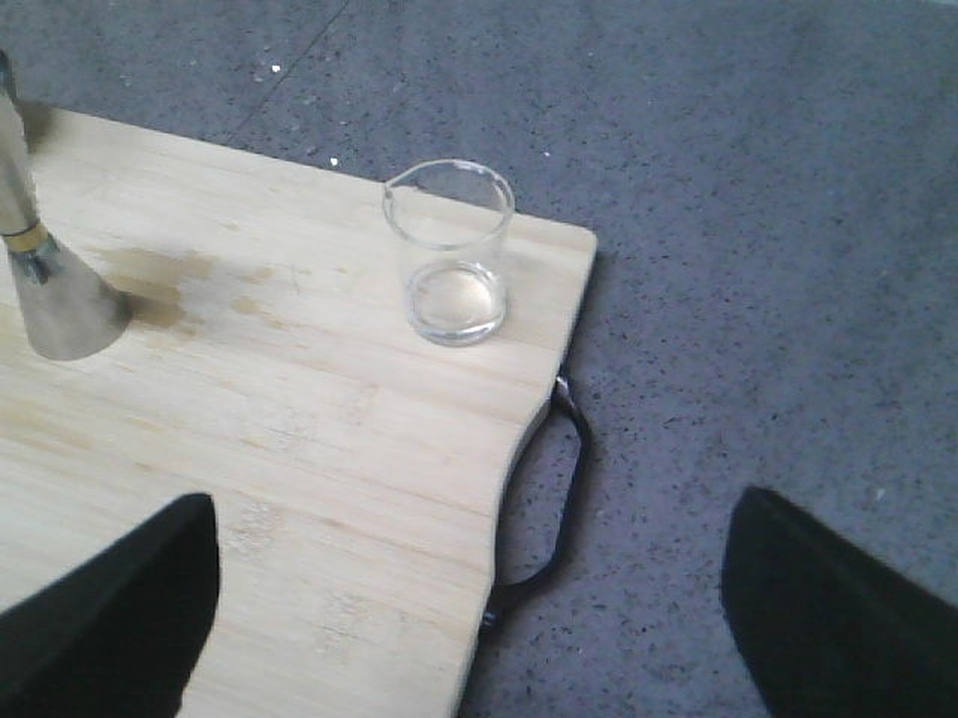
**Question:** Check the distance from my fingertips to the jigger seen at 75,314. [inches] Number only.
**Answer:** 9.3

